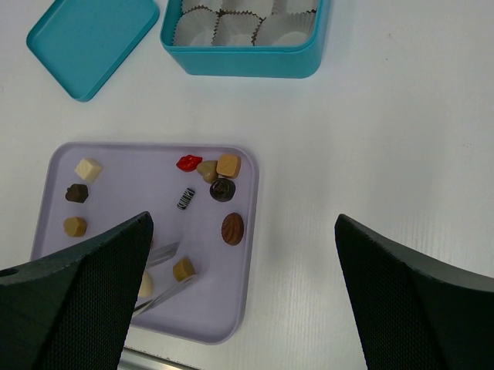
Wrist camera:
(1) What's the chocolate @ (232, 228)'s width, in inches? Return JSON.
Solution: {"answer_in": 0.9}
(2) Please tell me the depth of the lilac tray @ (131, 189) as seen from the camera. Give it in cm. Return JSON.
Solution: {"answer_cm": 39.2}
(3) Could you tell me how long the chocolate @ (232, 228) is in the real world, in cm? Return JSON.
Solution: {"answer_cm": 3.5}
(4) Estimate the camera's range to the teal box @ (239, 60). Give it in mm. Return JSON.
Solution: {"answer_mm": 337}
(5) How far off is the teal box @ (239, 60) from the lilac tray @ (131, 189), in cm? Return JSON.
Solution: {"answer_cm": 21.0}
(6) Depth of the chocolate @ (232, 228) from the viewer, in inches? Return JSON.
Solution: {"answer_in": 13.1}
